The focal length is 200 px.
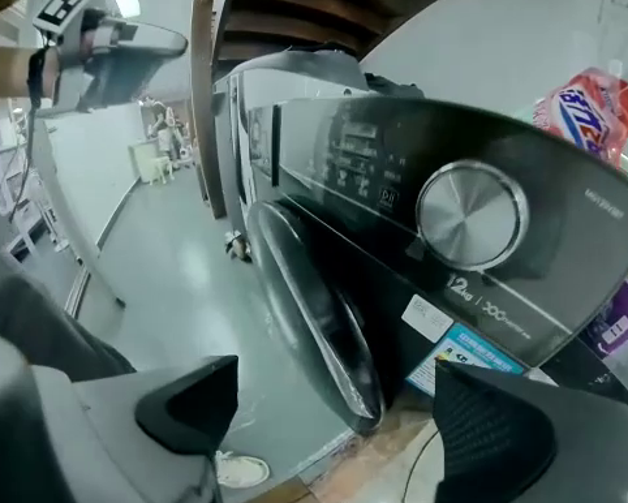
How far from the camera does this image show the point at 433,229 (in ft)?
0.34

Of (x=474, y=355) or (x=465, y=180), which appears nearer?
(x=465, y=180)

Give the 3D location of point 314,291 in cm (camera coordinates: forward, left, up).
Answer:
(23.3, 0.0, -4.8)

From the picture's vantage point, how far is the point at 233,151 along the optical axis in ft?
2.58

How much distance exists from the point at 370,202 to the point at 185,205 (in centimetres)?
245.6

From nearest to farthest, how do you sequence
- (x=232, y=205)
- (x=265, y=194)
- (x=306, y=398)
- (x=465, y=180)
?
(x=465, y=180), (x=265, y=194), (x=306, y=398), (x=232, y=205)

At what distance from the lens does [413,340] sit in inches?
6.31

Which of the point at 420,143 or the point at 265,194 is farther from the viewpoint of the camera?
the point at 265,194

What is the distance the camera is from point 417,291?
14.5cm

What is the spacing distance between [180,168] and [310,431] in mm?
4558

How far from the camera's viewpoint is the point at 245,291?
1079 mm

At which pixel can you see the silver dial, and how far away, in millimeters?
(472, 214), 84 millimeters

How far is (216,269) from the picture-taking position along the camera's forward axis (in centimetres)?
122.8

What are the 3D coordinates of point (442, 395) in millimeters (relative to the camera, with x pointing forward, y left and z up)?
(59, -52, -60)

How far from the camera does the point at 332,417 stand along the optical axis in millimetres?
557

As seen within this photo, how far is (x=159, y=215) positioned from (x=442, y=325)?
2.50 metres

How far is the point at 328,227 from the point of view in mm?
226

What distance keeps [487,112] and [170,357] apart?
1.18 metres
